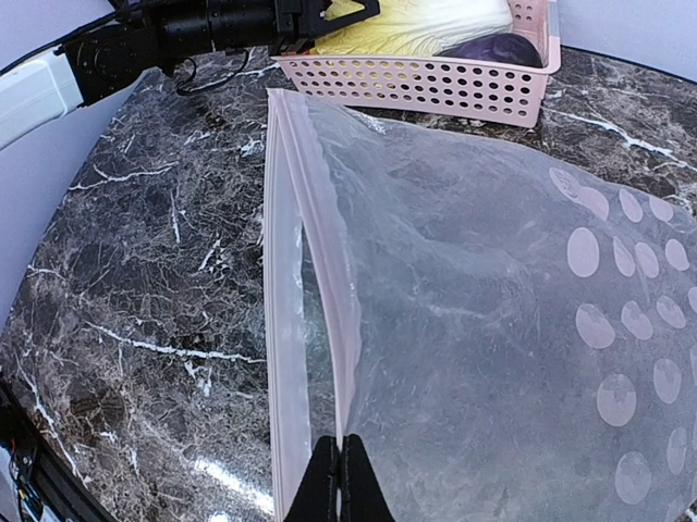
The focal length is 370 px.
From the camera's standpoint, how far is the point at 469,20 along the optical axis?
0.297m

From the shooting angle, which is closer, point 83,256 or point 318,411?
point 318,411

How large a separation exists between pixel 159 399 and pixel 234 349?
0.102 metres

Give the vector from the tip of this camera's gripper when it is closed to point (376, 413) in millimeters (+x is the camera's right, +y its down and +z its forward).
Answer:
(28, 63, 171)

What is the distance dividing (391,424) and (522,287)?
0.152 meters

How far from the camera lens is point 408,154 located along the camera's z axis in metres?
0.337

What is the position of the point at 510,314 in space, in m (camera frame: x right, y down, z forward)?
(0.137, 0.042, 0.274)

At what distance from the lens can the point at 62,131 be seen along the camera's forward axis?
52.2cm

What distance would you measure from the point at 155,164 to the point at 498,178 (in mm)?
446

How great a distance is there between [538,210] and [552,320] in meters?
0.101

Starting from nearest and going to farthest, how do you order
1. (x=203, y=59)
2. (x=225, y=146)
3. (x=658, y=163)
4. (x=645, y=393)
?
(x=645, y=393), (x=658, y=163), (x=225, y=146), (x=203, y=59)

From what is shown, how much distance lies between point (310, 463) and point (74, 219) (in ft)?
2.011

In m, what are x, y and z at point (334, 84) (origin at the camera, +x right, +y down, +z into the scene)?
(-0.004, -0.194, 0.377)

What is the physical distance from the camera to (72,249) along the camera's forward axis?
1.549 ft

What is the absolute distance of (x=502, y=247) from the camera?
0.978 feet

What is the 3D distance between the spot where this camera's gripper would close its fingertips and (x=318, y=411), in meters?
0.205

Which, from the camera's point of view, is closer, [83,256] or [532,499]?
[532,499]

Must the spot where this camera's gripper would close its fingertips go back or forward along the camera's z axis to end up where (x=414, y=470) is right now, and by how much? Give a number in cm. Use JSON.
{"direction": "forward", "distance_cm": 15.0}

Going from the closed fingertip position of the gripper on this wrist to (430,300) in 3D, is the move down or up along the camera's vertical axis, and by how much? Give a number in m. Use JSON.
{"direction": "up", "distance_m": 0.021}

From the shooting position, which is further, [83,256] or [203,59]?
[203,59]

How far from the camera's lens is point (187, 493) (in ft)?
0.920

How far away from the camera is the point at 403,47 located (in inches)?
12.98

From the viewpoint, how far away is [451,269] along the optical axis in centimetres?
29.6

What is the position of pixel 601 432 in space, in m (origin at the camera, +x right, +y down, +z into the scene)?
(0.198, 0.128, 0.212)

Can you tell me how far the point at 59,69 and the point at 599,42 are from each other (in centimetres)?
59.2

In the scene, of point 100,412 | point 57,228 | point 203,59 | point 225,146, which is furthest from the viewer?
point 203,59

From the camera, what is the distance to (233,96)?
0.487 metres
